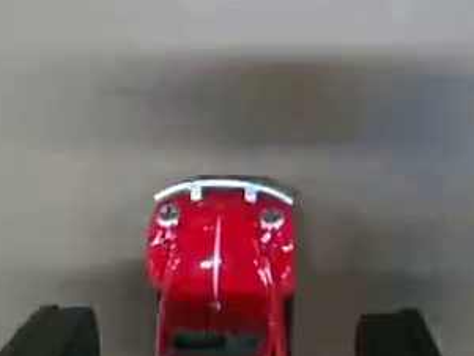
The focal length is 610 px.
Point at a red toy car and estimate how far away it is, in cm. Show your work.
Location: (222, 230)
Endpoints: (157, 336), (289, 338)
Size in pixels = sqrt((289 - 157)^2 + (338 - 336)^2) = 132 px
True size ≈ 3.7 cm
Distance = focal length * true size / size in pixels = 610 * 3.7 / 132 = 17.1 cm
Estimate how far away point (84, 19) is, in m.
0.18
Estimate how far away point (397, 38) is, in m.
0.18
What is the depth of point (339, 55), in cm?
18.2
